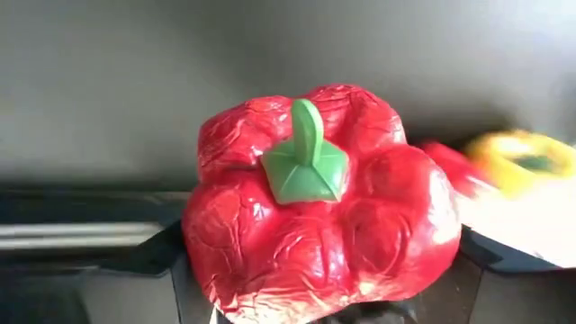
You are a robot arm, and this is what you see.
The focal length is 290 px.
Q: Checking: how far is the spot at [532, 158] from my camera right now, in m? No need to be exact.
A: ~0.19 metres
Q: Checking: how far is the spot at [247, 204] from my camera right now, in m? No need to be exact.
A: ~0.06 metres
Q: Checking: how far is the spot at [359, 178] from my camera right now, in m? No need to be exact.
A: ~0.07 metres
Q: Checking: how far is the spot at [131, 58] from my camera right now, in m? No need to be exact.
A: ~0.11 metres
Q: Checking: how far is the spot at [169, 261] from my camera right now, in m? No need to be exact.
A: ~0.06 metres
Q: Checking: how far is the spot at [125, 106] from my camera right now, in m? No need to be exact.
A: ~0.13 metres
